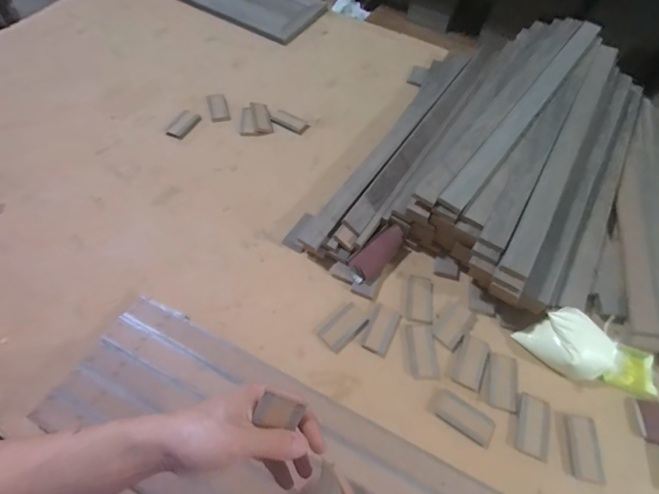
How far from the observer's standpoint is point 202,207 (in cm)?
70.5

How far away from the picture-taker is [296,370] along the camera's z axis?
0.543 meters

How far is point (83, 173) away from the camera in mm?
697

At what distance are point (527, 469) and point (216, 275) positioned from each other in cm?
55.4

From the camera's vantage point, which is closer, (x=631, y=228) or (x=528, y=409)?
(x=528, y=409)

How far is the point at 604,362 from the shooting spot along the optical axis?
54.9 cm

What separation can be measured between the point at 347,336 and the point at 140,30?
0.977m

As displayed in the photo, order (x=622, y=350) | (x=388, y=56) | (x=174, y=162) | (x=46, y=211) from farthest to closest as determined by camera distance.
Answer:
(x=388, y=56) → (x=174, y=162) → (x=46, y=211) → (x=622, y=350)

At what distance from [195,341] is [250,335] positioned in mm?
83

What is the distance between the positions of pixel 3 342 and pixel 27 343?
0.031 meters

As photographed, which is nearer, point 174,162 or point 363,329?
point 363,329

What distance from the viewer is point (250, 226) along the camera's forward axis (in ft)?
2.253

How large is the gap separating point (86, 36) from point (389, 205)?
3.149 feet

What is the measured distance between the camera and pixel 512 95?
71.0 cm

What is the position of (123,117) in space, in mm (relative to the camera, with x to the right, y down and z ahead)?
(-450, -283, 783)

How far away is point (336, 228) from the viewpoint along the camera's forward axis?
627 millimetres

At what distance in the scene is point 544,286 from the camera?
567 millimetres

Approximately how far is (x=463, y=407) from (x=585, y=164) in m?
0.524

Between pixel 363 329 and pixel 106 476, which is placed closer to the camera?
pixel 106 476

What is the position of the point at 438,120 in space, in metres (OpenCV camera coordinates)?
(0.237, -0.276, 0.780)

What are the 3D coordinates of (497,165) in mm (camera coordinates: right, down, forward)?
(295, -144, 629)

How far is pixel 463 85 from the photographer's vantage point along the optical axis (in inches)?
33.44

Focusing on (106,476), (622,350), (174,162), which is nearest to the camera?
(106,476)
